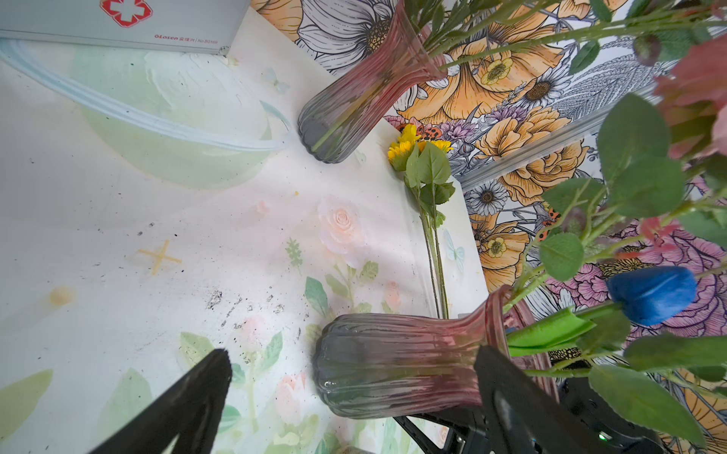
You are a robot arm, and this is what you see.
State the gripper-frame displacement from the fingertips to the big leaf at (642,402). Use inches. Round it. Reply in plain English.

7 inches right, 3 inches down and 1 inch forward in the hand's frame.

